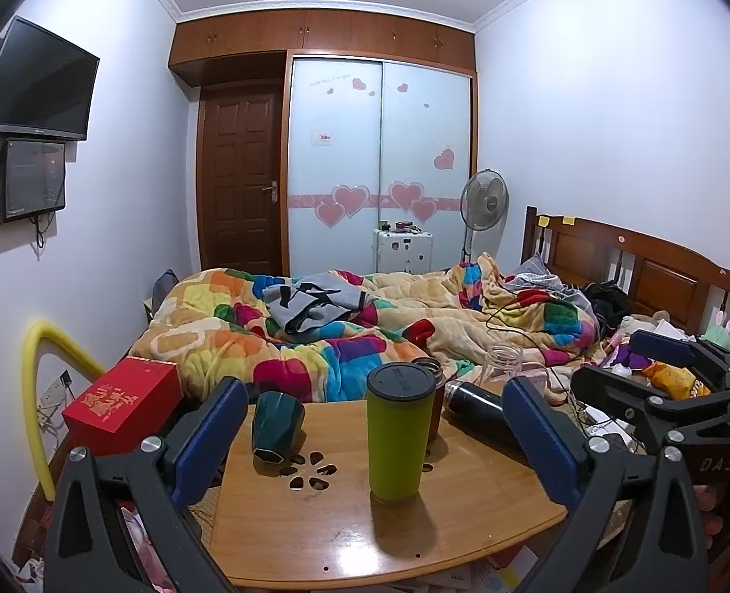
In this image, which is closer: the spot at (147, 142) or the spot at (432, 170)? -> the spot at (147, 142)
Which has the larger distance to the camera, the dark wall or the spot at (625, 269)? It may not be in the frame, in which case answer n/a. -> n/a
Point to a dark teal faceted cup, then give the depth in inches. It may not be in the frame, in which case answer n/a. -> (275, 428), 14.5 in
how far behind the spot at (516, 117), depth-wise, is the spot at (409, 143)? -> 19.4 in
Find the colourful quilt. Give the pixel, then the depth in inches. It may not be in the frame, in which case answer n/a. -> (354, 328), 34.9 in
